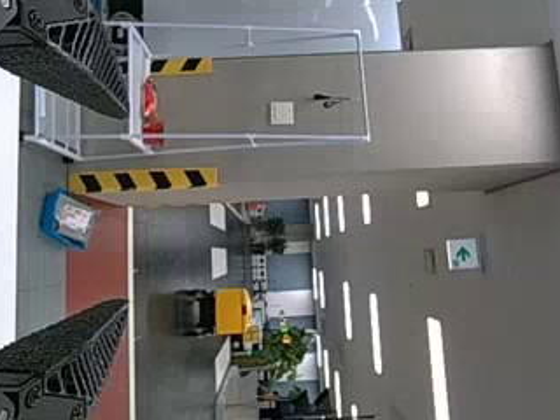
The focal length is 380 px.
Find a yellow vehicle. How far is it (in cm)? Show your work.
Pixel: (217, 310)
Endpoints: (214, 291), (214, 333)
Span in pixels = 333 - 291 = 42 px
Actual span ≈ 50.9 cm
Distance = focal length · actual span / span in pixels = 380 · 50.9 / 42 = 460.5 cm
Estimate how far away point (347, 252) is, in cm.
853.1
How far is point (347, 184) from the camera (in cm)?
234.9
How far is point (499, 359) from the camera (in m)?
2.77
